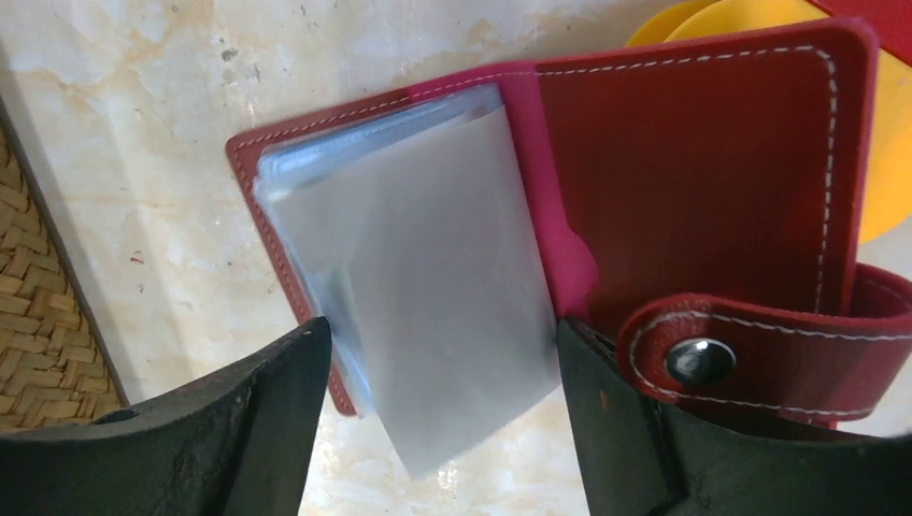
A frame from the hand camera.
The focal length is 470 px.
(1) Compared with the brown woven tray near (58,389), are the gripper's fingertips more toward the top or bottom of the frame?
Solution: The gripper's fingertips are nearer the top of the frame than the brown woven tray near (58,389).
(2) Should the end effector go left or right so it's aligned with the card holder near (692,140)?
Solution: Right, that's it.
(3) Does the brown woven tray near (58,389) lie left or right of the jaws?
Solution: That's left.
